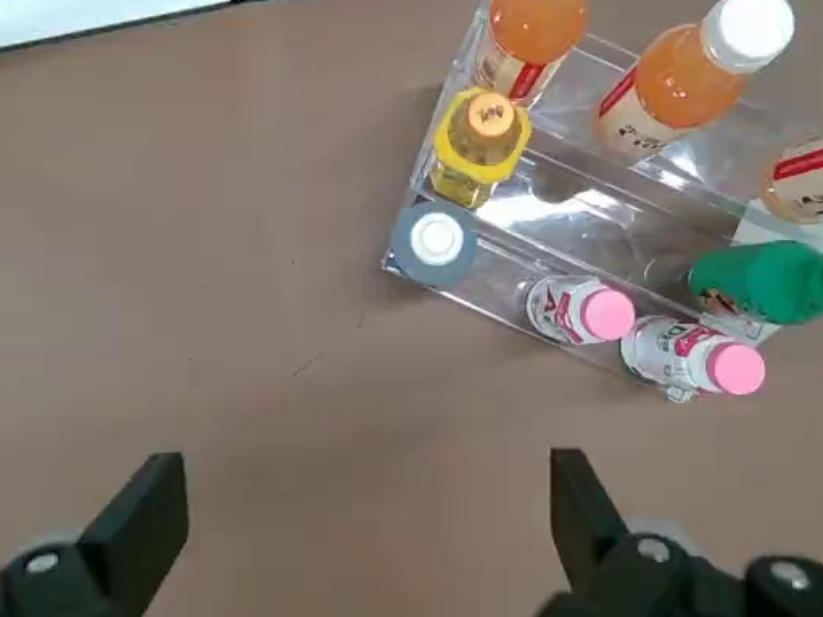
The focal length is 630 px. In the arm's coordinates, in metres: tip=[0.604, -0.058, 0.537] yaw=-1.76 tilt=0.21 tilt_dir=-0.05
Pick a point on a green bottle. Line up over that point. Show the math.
Green bottle: at (783, 282)
Where the gripper would land: (417, 330)
Offset right in the picture ≈ 0.273 m
Offset up in the picture ≈ 0.044 m
Picture right, in the arm's axes = (cos(yaw), sin(yaw)) = (cos(-1.76), sin(-1.76)) = (-0.188, -0.982)
Picture up, in the arm's axes = (-sin(yaw), cos(yaw)) = (0.982, -0.188)
Move = offset right · picture right + offset up · picture up = 0.273 · (-0.188, -0.982) + 0.044 · (0.982, -0.188) = (-0.008, -0.276) m
Target = tip + move = (0.604, -0.058) + (-0.008, -0.276) = (0.596, -0.334) m
Length of the move = √((-0.008)² + (-0.276)²) = 0.276 m
Lined up to begin with (within 0.02 m)? 0.276 ≥ 0.02, so no
